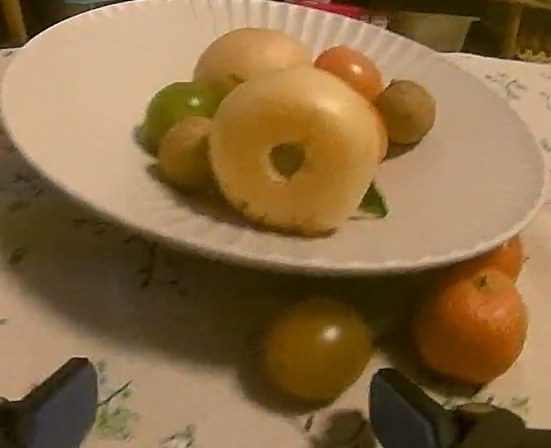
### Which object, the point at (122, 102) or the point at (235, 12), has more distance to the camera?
The point at (235, 12)

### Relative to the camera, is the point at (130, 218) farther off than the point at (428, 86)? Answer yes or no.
No

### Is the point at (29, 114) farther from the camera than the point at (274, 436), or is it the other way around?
The point at (29, 114)

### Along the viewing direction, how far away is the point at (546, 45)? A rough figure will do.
148 centimetres

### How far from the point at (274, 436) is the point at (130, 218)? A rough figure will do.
7 centimetres

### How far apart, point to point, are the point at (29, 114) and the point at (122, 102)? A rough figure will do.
6 centimetres

